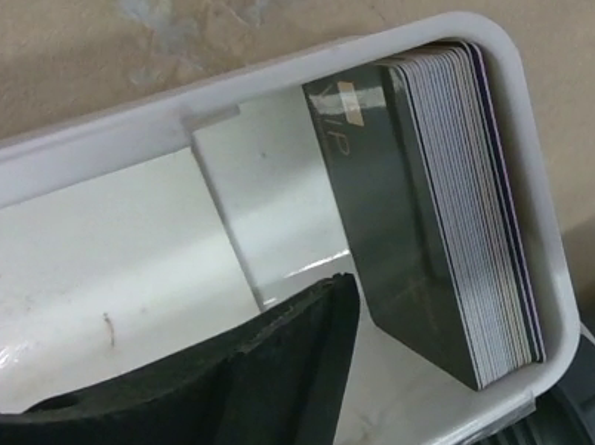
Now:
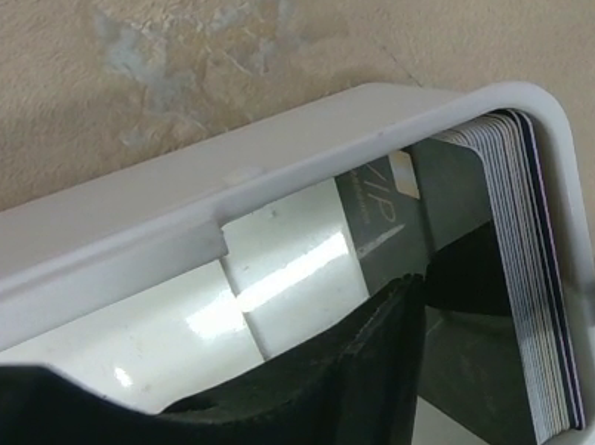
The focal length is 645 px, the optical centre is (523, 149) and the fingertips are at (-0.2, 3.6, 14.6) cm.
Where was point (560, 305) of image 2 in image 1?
[519, 250]
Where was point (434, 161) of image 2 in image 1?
[401, 91]
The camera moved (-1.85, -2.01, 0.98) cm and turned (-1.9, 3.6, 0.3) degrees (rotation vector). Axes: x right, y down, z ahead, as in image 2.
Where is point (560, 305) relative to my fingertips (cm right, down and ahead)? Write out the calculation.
Same point in image 1: (519, 250)
Lens distortion: small
With the camera's turn undone = (519, 250) rotated by (1.9, -3.6, -0.3) degrees = (479, 229)
Disparity in x = 479 - 560 = -81 px
Pixels from centre = 479 - 523 = -44 px
Depth = (focal length * move right - pixels from centre * move ahead) / disparity = (645 * (-1.85) - (-44) * 0.98) / (-81) = (-1193.25 - (-43.12)) / (-81) = -1150.13 / (-81) = 14.2 cm
Right of the camera = (x - centre x) * depth / focal length = (560 - 523) * 14.2 / 645 = 0.8 cm
Down from the camera = (y - centre y) * depth / focal length = (305 - 149) * 14.2 / 645 = 3.4 cm
Offset = (right, down, depth) - fingertips = (0.8, 3.4, 14.2) - (-0.2, 3.6, 14.6) = (1.0, -0.2, -0.4) cm
Would closing now pinch that exact spot? yes
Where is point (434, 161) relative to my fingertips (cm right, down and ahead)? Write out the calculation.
Same point in image 1: (401, 91)
Lens distortion: small
With the camera's turn undone = (401, 91) rotated by (1.9, -3.6, -0.3) degrees = (358, 69)
Disparity in y = 69 - 161 = -92 px
Pixels from centre = 69 - 149 = -80 px
Depth = (focal length * move down - pixels from centre * move ahead) / disparity = (645 * (-2.01) - (-80) * 0.98) / (-92) = (-1296.45 - (-78.4)) / (-92) = -1218.05 / (-92) = 13.2 cm
Right of the camera = (x - centre x) * depth / focal length = (434 - 523) * 13.2 / 645 = -1.8 cm
Down from the camera = (y - centre y) * depth / focal length = (161 - 149) * 13.2 / 645 = 0.2 cm
Offset = (right, down, depth) - fingertips = (-1.8, 0.2, 13.2) - (-0.2, 3.6, 14.6) = (-1.6, -3.4, -1.4) cm
Would closing now pinch that exact spot? no
